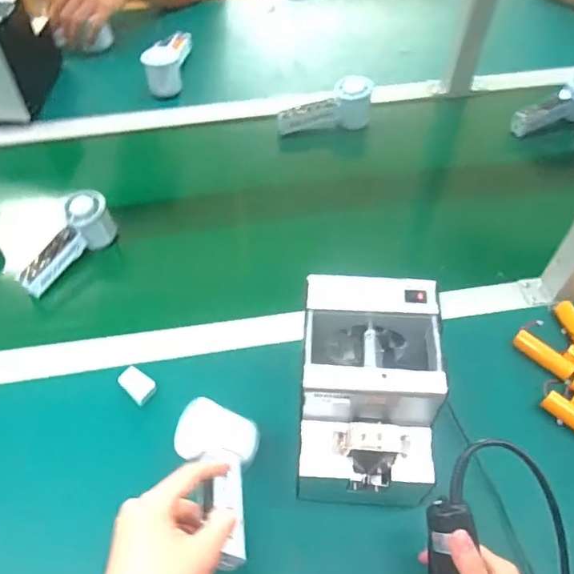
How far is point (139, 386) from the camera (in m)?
0.612
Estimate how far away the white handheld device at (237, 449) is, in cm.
47.0
